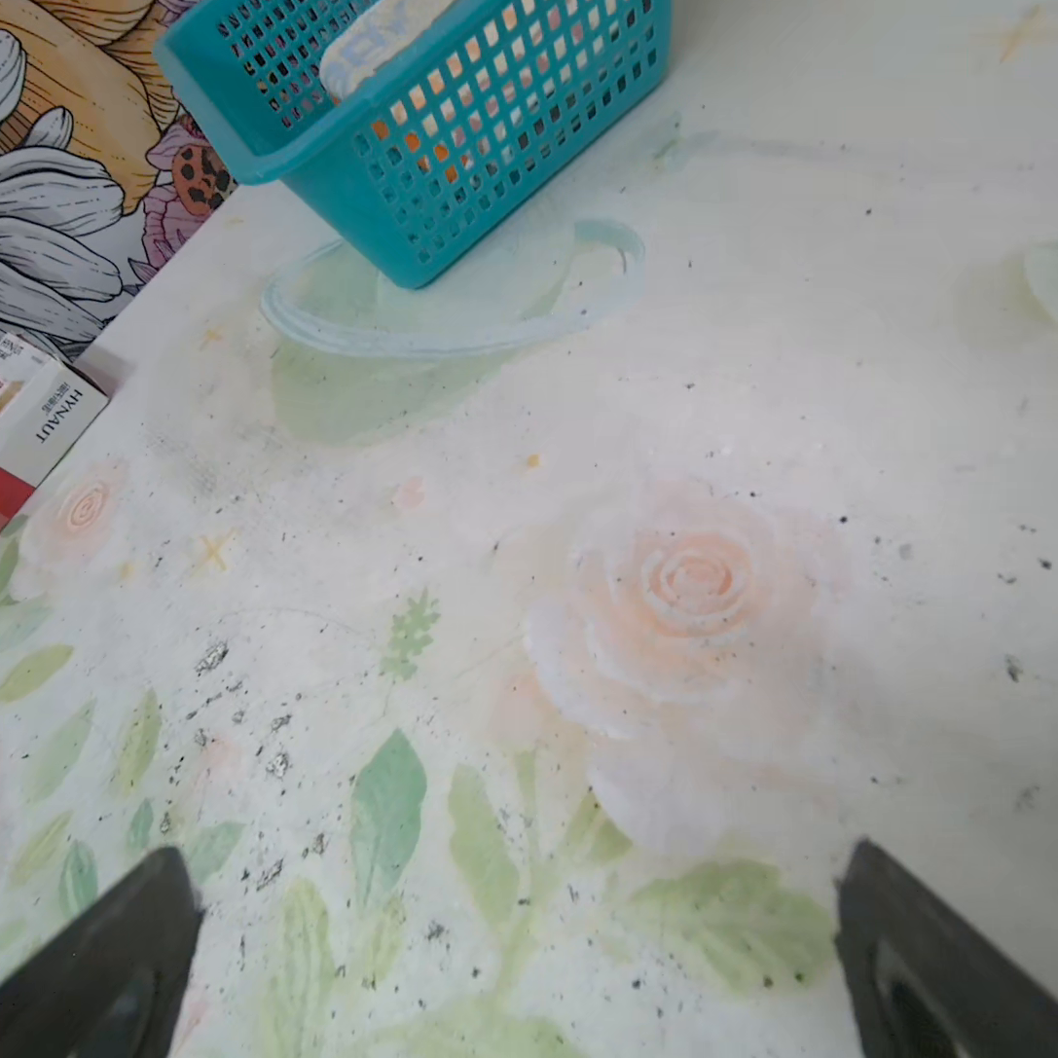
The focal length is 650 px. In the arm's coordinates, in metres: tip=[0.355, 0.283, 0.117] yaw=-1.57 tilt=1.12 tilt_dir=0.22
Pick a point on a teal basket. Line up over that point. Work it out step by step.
Teal basket: at (535, 62)
Spot straight below the gripper: (673, 931)
Error right in the picture ≈ -0.002 m
Error up in the picture ≈ 0.331 m
Picture right, in the arm's axes = (cos(yaw), sin(yaw)) = (cos(-1.57), sin(-1.57)) = (0.001, -1.000)
Picture up, in the arm's axes = (-sin(yaw), cos(yaw)) = (1.000, 0.001)
Move = error right × picture right + error up × picture up = -0.002 × (0.001, -1.000) + 0.331 × (1.000, 0.001) = (0.331, 0.002) m
New position = tip + move = (0.355, 0.283) + (0.331, 0.002) = (0.686, 0.285) m
Length of the move = √(0.331² + 0.002²) = 0.331 m
Lined up to begin with (within 0.02 m)? 0.331 ≥ 0.02, so no
